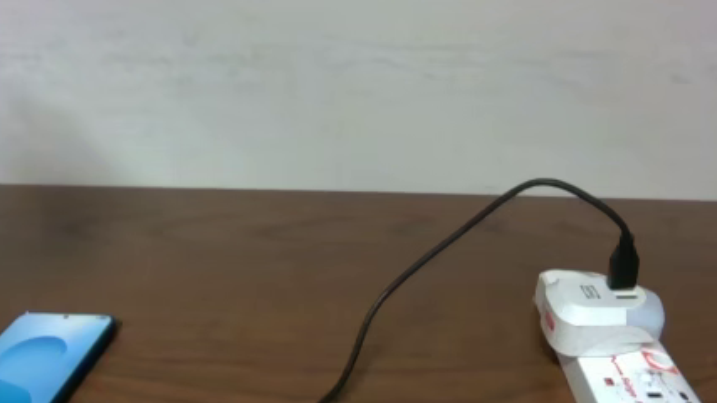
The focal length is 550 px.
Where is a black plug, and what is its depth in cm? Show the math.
Position in the image: (622, 279)
Edges: (623, 234), (623, 289)
Size in the image = 289 - 234 = 55 px
Real size ~ 3.6 cm
Distance from the camera = focal length * real size / size in the image = 550 * 3.6 / 55 = 36.0 cm
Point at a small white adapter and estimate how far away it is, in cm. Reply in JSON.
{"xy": [603, 323], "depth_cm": 33.1}
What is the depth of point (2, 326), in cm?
39.7
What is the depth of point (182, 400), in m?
0.336
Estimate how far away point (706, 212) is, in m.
0.579
